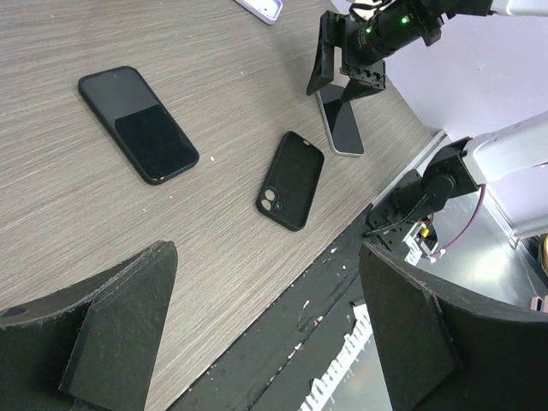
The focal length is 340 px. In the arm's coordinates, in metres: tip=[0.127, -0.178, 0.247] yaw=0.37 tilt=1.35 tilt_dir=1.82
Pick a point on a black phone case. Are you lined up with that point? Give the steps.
Black phone case: pixel (90, 103)
Going straight down, the gripper lands at: (156, 315)
Gap right in the image ≈ -0.107 m
Gap up in the image ≈ 0.219 m
Image right, in the arm's axes = (cos(yaw), sin(yaw)) = (cos(0.37), sin(0.37)) = (0.932, 0.362)
Image up, in the arm's axes = (-sin(yaw), cos(yaw)) = (-0.362, 0.932)
Move = gap right × image right + gap up × image up = -0.107 × (0.932, 0.362) + 0.219 × (-0.362, 0.932) = (-0.179, 0.165) m
New position = tip + move = (0.127, -0.178) + (-0.179, 0.165) = (-0.052, -0.013) m
Distance to move = √((-0.179)² + 0.165²) = 0.243 m
Lined up (within 0.02 m)? 0.243 ≥ 0.02, so no
